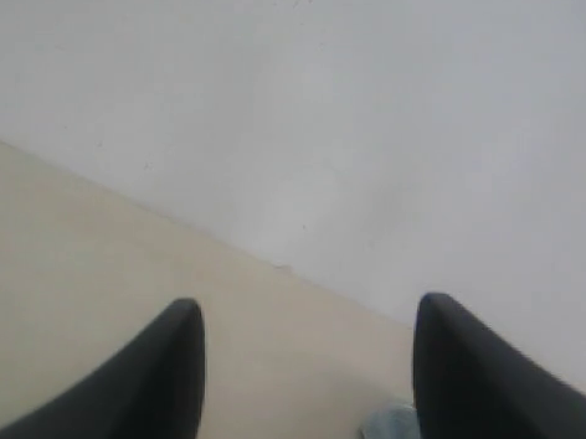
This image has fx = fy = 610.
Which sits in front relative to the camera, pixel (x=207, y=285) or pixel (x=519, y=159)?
The closer one is pixel (x=207, y=285).

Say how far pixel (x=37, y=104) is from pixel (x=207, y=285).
25.5 cm

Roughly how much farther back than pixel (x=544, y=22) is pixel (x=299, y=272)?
11.7 cm.

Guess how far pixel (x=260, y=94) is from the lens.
Its depth is about 67.7 cm.

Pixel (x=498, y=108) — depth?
It's roughly 73.7 cm from the lens.

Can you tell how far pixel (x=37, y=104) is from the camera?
About 63.7 cm.

